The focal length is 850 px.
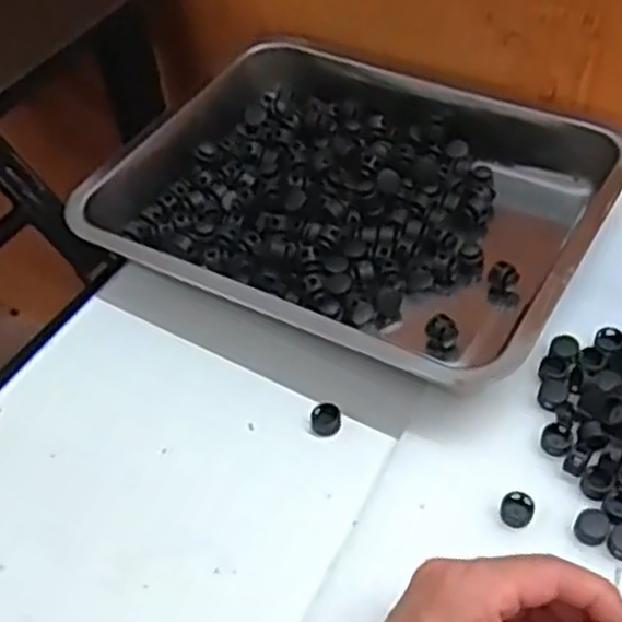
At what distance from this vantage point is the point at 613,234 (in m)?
0.554

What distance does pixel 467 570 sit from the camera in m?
0.342

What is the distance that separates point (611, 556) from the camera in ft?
1.343

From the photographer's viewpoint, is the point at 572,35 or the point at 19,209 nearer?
the point at 572,35

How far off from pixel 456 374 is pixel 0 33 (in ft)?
1.461

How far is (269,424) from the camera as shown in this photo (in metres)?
0.496

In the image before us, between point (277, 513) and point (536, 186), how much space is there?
290 mm

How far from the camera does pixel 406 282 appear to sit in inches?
21.01

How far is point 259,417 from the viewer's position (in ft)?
1.644

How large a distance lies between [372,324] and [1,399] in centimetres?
22.9

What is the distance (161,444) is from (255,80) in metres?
0.309

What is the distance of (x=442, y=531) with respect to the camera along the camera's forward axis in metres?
0.431

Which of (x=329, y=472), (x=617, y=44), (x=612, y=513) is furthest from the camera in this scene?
(x=617, y=44)

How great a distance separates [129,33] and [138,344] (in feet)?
0.921

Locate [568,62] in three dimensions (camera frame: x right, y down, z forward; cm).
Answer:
(17.4, -16.7, 57.0)

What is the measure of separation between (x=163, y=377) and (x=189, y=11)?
1.178ft

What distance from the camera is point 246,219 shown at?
578 mm

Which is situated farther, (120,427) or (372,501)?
(120,427)

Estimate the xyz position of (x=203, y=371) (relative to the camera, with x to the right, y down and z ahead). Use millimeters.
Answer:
(-65, 37, 525)

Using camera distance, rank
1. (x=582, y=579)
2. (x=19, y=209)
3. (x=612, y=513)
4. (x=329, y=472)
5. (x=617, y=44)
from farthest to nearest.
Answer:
(x=19, y=209) > (x=617, y=44) > (x=329, y=472) > (x=612, y=513) > (x=582, y=579)

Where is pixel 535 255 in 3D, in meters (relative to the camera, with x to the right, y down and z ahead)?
(0.148, -0.037, 0.553)

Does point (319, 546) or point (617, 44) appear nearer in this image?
point (319, 546)

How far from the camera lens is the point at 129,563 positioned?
0.447 metres
